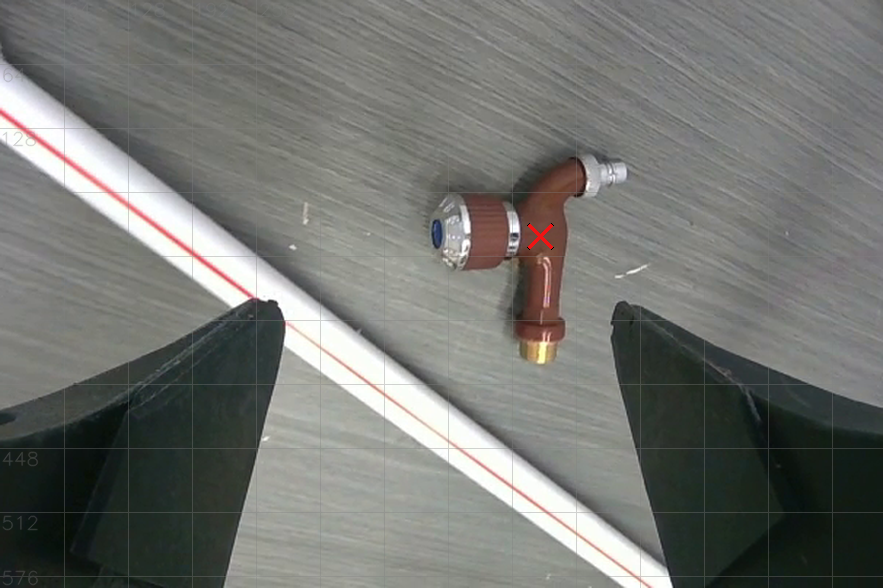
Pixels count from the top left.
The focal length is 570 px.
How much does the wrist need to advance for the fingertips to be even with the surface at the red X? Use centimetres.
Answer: 10.3
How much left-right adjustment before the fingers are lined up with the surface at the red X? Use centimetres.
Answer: right by 4.5
